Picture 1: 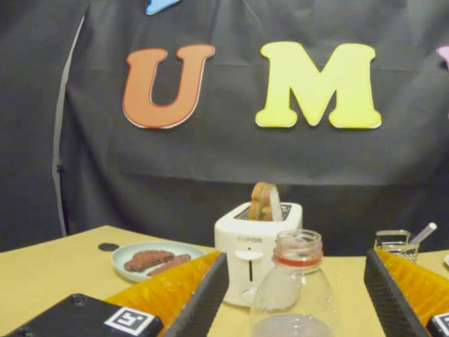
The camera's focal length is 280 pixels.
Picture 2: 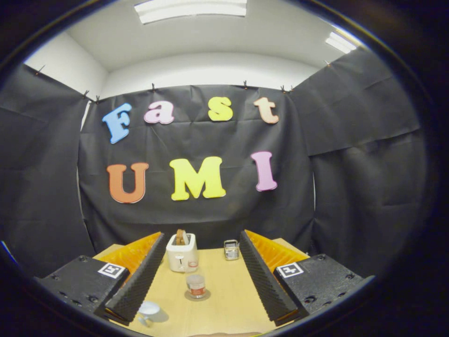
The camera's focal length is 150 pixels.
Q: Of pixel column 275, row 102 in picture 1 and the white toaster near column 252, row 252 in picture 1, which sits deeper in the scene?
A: Pixel column 275, row 102 in picture 1.
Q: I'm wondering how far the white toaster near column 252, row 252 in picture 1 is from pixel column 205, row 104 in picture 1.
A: ~527 millimeters.
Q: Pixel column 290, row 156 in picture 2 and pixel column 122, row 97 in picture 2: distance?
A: ~1476 millimeters.
